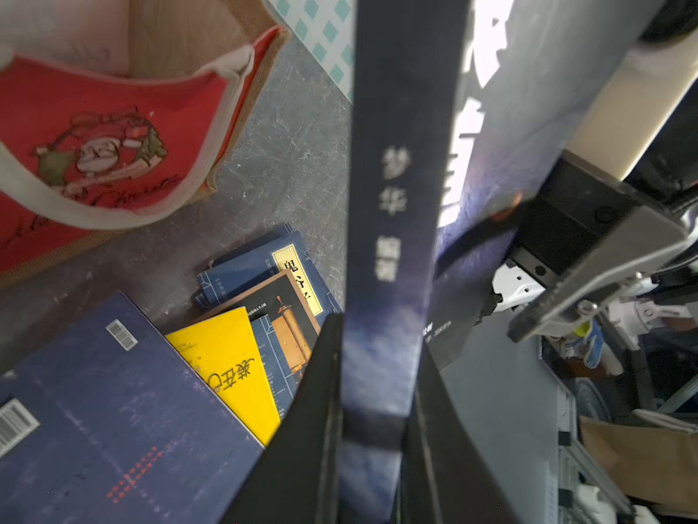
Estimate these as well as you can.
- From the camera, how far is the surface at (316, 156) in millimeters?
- 469 mm
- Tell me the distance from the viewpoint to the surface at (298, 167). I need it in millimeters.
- 439 mm
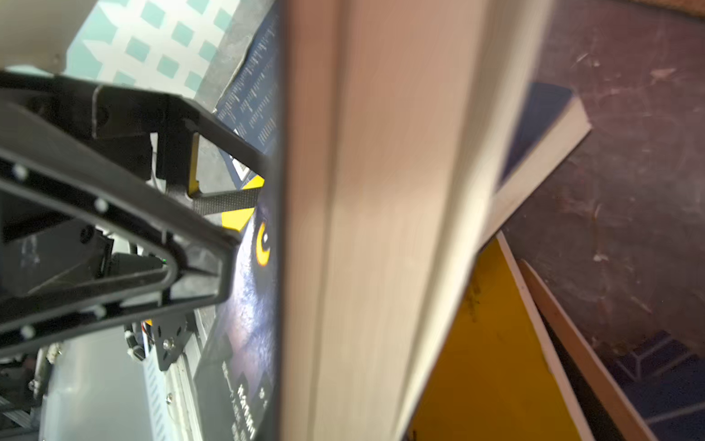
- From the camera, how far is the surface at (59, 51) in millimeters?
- 102 mm
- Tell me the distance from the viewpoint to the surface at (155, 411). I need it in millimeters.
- 341 mm
